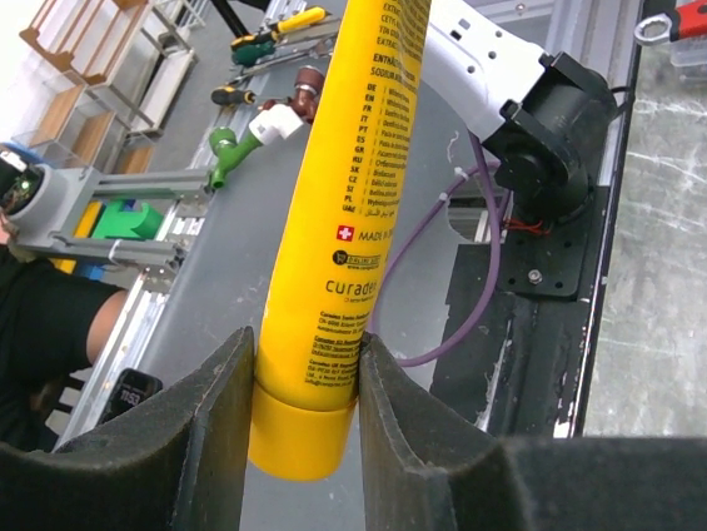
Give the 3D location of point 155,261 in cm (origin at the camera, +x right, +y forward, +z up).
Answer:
(-27.0, 72.7, 0.6)

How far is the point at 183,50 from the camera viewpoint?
2.763 meters

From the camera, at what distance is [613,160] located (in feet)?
1.693

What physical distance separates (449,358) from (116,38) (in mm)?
2573

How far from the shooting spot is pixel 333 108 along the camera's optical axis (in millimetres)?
119

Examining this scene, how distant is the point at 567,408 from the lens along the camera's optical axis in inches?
16.91

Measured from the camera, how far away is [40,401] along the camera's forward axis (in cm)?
97.8

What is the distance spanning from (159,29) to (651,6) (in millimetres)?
2710

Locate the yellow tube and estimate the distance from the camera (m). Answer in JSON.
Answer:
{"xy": [350, 203], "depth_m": 0.120}

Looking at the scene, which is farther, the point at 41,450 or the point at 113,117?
the point at 113,117

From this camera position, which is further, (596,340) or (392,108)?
(596,340)

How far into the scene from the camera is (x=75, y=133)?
2282 millimetres

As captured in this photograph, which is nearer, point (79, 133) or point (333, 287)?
point (333, 287)

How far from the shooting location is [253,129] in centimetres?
72.6

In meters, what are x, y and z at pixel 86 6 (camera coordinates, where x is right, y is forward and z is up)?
(-1.219, 2.424, 1.180)

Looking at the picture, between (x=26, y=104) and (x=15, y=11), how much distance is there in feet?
1.245

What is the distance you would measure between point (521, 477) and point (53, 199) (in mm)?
957

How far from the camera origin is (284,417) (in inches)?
5.22
